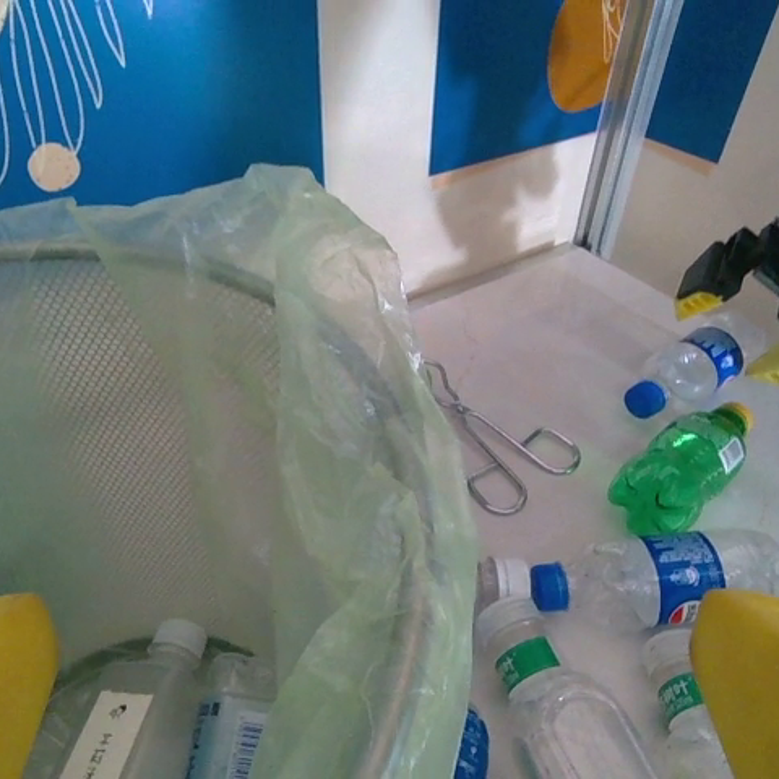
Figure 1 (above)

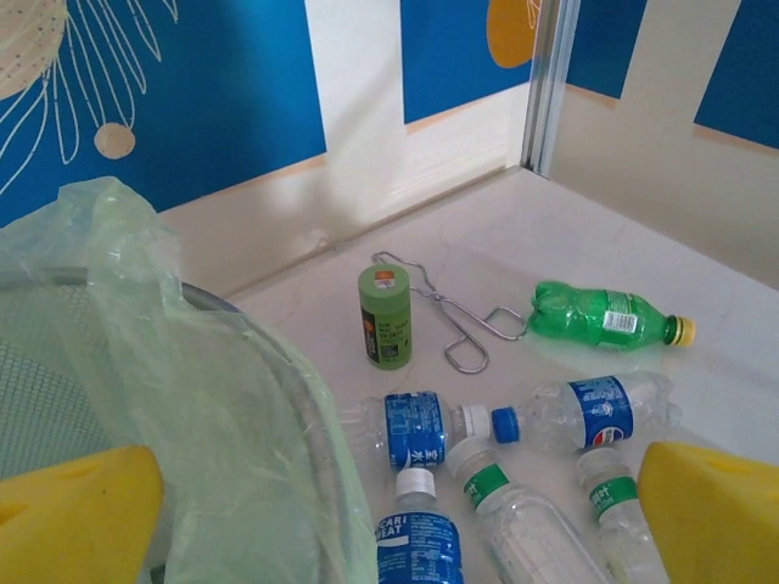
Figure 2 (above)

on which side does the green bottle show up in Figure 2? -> right
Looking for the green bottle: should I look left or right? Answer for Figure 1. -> right
